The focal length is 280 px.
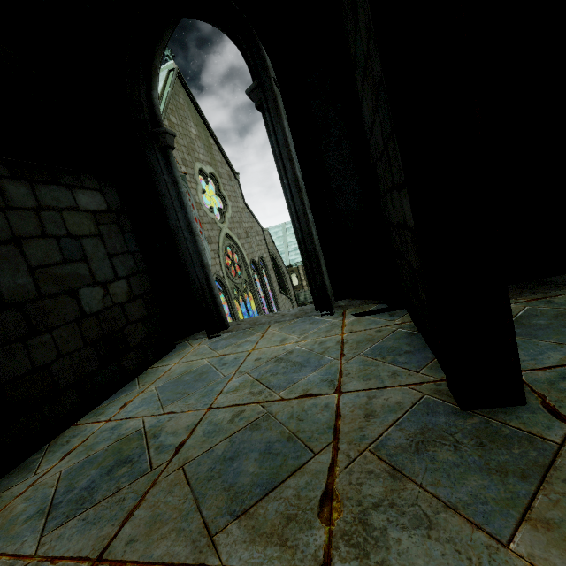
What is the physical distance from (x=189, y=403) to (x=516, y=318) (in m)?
3.18

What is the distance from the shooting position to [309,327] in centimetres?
396

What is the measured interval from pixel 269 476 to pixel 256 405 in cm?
78

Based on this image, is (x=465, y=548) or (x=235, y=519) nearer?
(x=465, y=548)

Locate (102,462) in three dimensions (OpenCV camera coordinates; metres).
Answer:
(-1.44, 1.43, 2.25)

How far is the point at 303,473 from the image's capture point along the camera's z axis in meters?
1.60

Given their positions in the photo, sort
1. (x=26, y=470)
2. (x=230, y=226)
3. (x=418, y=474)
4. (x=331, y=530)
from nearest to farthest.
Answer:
(x=331, y=530) → (x=418, y=474) → (x=26, y=470) → (x=230, y=226)

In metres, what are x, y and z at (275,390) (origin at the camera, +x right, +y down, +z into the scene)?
(-0.07, 0.98, 2.57)

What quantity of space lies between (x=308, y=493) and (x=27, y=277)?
133 inches

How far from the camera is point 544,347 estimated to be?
2.09m

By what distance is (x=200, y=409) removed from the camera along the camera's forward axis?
2.61 meters

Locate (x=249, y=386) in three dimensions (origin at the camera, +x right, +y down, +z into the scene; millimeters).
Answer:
(-325, 1018, 2771)

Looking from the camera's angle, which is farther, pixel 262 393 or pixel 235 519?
pixel 262 393

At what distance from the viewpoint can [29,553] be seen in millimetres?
1603

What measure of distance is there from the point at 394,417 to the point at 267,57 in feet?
15.0

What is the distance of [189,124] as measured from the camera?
18266mm

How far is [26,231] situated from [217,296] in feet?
8.30

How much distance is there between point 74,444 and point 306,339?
8.37ft

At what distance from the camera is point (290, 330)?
407 cm

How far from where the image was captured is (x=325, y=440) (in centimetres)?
180

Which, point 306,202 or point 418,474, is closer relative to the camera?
point 418,474

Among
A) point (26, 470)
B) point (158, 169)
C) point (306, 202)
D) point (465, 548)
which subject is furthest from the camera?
point (158, 169)

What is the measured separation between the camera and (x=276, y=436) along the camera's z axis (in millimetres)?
1970
